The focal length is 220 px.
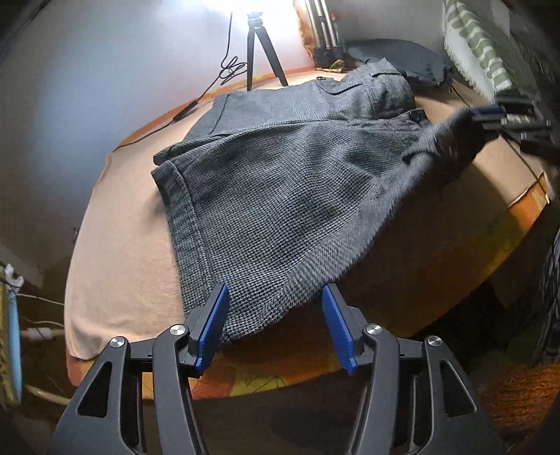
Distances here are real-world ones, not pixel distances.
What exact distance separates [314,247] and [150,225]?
0.19 meters

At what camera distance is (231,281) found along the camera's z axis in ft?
0.49

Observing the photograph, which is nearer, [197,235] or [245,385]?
[245,385]

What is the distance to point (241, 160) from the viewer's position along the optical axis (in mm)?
206

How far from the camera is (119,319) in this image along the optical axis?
0.516 feet

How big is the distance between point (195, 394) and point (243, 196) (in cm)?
18.2

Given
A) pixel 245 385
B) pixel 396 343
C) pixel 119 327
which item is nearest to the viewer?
pixel 396 343

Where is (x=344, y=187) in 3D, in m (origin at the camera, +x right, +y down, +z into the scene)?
(0.061, -0.038, 0.174)

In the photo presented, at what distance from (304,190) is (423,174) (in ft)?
0.33

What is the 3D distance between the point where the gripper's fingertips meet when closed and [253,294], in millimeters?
19

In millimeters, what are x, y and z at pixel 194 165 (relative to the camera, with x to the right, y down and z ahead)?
(-85, -71, 209)

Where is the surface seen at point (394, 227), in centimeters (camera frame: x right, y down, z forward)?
(9.3, -0.4, 14.4)

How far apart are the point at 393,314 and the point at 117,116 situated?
0.71 meters

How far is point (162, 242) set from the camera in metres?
0.20

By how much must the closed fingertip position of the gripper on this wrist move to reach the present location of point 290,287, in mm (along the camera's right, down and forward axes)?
(11, -1, -3)

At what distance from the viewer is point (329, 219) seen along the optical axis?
16.3 cm

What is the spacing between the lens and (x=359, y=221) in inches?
5.53

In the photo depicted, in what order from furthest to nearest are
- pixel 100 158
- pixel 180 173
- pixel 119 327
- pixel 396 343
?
pixel 100 158
pixel 180 173
pixel 119 327
pixel 396 343

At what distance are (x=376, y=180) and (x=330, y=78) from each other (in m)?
0.28

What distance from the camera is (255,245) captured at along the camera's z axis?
16.5 cm

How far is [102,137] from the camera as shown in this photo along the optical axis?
432mm

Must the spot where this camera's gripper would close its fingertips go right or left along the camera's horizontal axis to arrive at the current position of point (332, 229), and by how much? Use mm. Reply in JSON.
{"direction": "right", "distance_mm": 45}

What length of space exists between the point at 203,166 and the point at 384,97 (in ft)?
0.86

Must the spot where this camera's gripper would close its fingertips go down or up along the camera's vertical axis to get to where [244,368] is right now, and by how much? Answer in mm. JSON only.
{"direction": "down", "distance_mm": 67}

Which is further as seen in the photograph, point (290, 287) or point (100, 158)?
point (100, 158)

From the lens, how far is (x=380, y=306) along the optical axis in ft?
0.43
